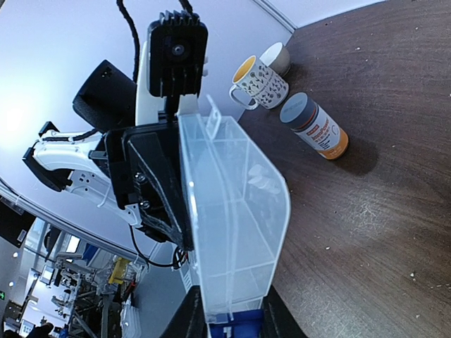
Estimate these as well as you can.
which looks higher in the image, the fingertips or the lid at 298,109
The lid at 298,109.
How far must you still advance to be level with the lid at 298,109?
Around 9.5 inches.
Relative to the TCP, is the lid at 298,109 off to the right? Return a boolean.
True
